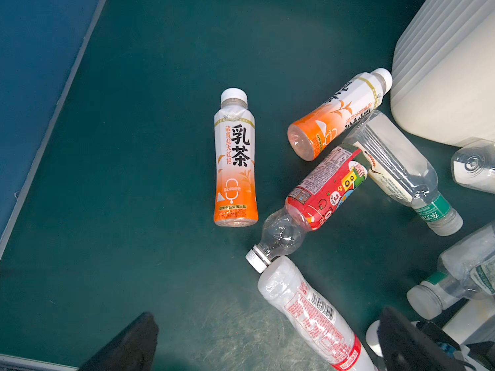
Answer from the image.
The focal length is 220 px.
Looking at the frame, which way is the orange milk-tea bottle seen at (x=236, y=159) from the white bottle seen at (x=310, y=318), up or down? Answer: up
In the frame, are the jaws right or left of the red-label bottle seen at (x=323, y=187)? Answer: left
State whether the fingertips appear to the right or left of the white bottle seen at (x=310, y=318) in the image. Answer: left
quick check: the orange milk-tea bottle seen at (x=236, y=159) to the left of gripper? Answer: yes
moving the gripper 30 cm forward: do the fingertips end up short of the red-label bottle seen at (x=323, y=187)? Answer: no
